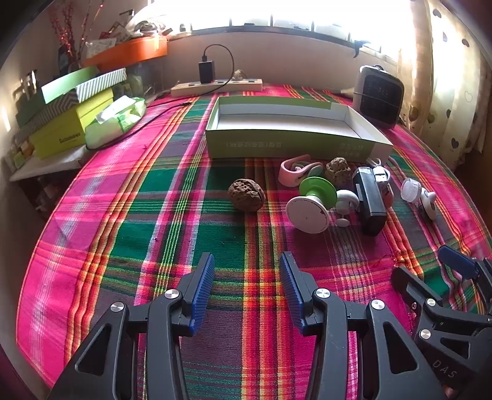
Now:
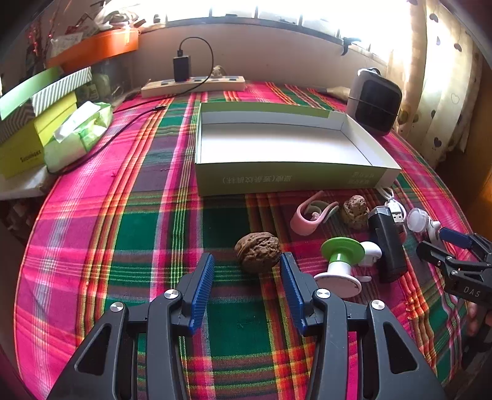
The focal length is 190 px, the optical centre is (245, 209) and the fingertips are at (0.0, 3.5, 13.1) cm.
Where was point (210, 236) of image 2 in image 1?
[212, 183]
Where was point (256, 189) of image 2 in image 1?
[254, 154]
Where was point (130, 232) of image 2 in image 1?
[153, 180]
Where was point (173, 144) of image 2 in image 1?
[195, 127]
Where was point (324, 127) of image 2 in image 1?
[328, 118]
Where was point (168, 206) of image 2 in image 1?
[184, 165]
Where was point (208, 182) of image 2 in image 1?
[215, 146]
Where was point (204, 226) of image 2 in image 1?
[209, 176]
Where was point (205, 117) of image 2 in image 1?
[223, 108]
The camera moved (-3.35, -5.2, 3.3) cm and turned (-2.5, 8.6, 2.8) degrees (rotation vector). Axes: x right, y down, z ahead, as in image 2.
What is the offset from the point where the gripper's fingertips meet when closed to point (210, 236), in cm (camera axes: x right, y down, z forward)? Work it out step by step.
In image 1: (212, 183)
Lens distortion: small
With the camera's turn undone = (212, 183) rotated by (2.5, -8.6, -2.8) degrees = (180, 176)
Parallax in y = 176 − 236 = -60 px
Pixels from centre = 176 − 209 = -33 px
Depth = (focal length × move down − pixels from centre × move ahead) ÷ parallax = (190 × (-5.2) − (-33) × 3.3) ÷ (-60) = (-988 − (-108.9)) ÷ (-60) = -879.1 ÷ (-60) = 14.7 cm
Right of the camera = (x − centre x) × depth ÷ focal length = (210 − 245) × 14.7 ÷ 190 = -2.7 cm
Down from the camera = (y − centre y) × depth ÷ focal length = (236 − 209) × 14.7 ÷ 190 = 2.1 cm
From the fingertips = (right, down, depth) − fingertips = (-2.7, 2.1, 14.7) − (0.0, 3.5, 13.1) = (-2.7, -1.4, 1.6) cm
Between the fingers? no
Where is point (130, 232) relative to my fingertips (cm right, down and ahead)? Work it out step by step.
In image 1: (153, 180)
Lens distortion: too large to triangulate
Estimated depth ≈ 13.6 cm
Right of the camera ≈ -9.5 cm
Down from the camera ≈ 1.9 cm
From the fingertips = (right, down, depth) − fingertips = (-9.5, 1.9, 13.6) − (0.0, 3.5, 13.1) = (-9.5, -1.6, 0.5) cm
Between the fingers? no
